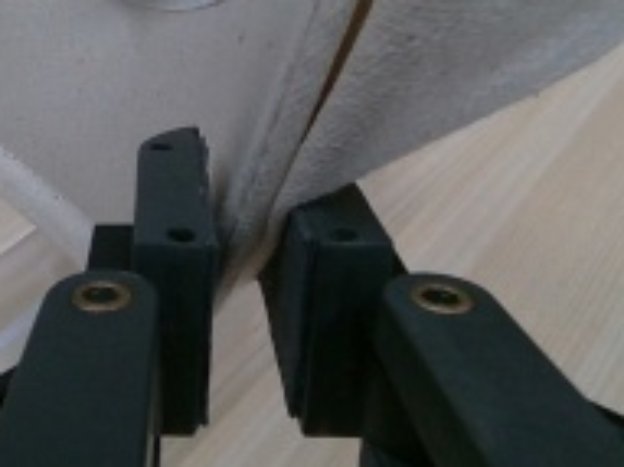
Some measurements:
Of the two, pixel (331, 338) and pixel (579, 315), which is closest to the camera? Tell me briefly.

Should be pixel (331, 338).

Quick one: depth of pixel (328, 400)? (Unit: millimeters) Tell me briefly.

It's roughly 90 millimetres from the lens.

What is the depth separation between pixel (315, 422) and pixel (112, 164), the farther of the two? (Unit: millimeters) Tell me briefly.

56 millimetres more distance.

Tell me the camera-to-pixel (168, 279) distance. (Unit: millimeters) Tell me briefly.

About 81 millimetres from the camera.

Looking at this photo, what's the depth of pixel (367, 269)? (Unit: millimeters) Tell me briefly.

Somewhere near 86 millimetres.

